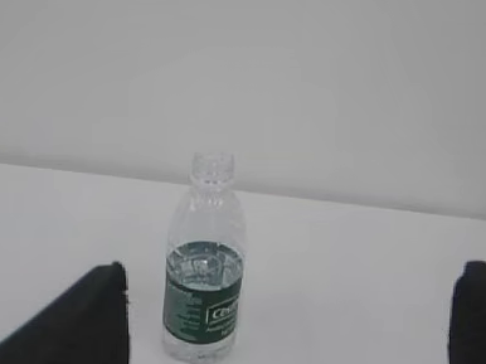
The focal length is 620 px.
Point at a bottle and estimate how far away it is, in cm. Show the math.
Position in the image: (207, 228)
Endpoints: (166, 256), (243, 260)
Size in pixels = sqrt((243 - 166)^2 + (260 - 256)^2) = 77 px
Physical size ≈ 5.7 cm
Distance from the camera = focal length * physical size / size in pixels = 620 * 5.7 / 77 = 45.9 cm
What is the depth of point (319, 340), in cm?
52.7
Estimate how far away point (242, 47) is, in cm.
64.0
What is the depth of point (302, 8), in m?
0.616
